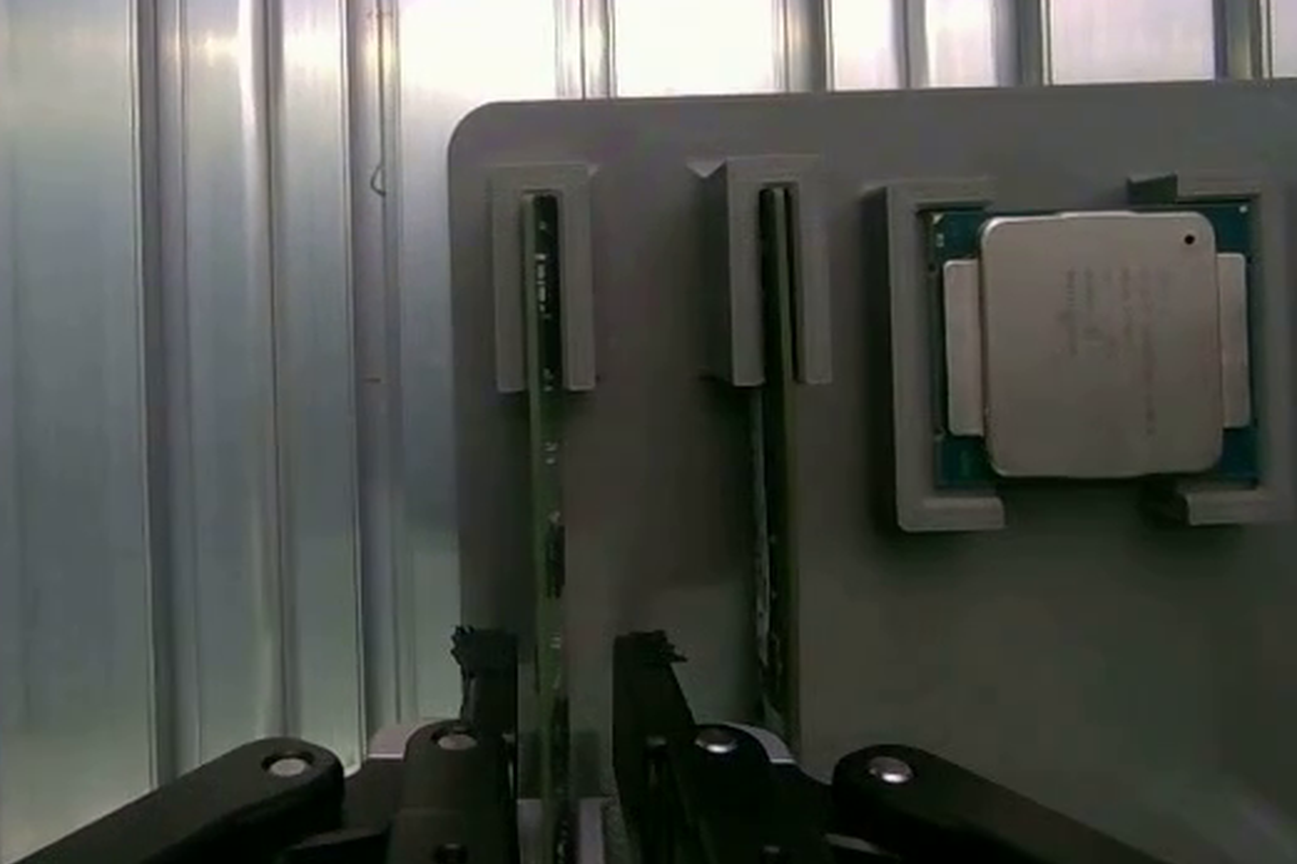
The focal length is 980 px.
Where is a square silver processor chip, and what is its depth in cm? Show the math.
Position in the image: (1099, 342)
Opposite edges: (1097, 215), (1106, 476)
Span in pixels = sqrt((1106 - 1097)**2 + (476 - 215)**2) = 261 px
Real span ~ 4.2 cm
Distance from the camera = focal length * real span / span in pixels = 980 * 4.2 / 261 = 15.8 cm
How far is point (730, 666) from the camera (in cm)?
17.0
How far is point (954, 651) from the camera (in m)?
0.170
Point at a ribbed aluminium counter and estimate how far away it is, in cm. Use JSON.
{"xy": [51, 314], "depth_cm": 18.4}
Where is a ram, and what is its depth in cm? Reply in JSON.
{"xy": [543, 439], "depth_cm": 15.5}
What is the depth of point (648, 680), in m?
0.125
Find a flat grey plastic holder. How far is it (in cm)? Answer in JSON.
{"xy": [894, 688], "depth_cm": 17.0}
